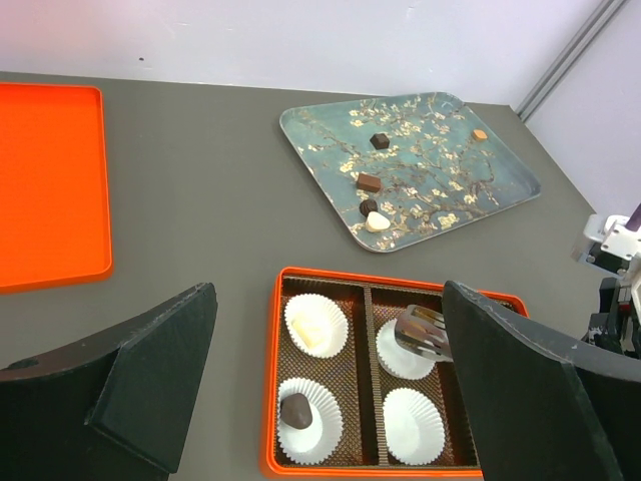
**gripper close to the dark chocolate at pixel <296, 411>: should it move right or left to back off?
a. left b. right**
b.

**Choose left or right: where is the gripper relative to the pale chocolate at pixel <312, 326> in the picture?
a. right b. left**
a.

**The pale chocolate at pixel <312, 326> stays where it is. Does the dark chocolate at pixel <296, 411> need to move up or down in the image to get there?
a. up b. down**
a.

